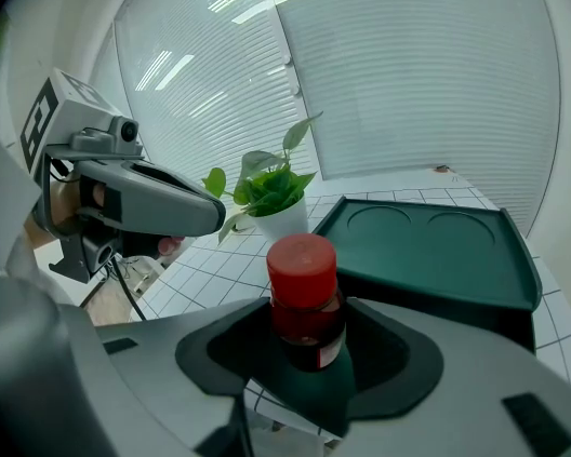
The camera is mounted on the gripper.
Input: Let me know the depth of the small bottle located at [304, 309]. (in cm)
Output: 8.3 cm
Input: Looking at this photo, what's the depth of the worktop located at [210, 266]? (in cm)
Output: 36.4 cm
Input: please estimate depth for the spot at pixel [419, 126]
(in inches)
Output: 14.1 in
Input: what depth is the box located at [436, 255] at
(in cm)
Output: 12.0 cm
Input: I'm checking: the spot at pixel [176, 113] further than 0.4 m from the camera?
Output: yes
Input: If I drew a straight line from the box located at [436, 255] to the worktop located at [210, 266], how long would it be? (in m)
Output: 0.407 m
